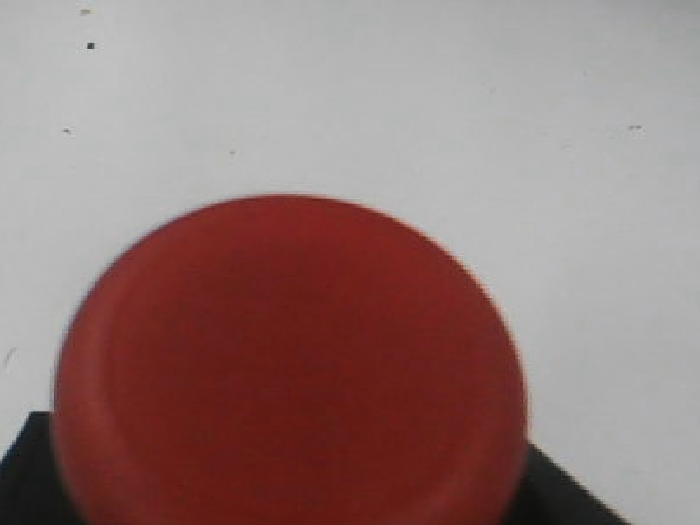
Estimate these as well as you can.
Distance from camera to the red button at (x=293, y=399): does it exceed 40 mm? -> Yes
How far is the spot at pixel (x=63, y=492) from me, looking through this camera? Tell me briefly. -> About 86 mm from the camera.
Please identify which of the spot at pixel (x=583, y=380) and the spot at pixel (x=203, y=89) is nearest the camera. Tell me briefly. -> The spot at pixel (x=583, y=380), I think.
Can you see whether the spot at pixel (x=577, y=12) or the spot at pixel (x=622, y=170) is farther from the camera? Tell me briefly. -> The spot at pixel (x=577, y=12) is the farther one.
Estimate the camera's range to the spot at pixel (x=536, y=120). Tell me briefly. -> Its depth is about 184 mm.
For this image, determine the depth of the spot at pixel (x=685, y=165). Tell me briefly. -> Somewhere near 174 mm.
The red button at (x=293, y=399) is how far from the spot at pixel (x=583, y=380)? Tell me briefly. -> Somewhere around 77 mm.
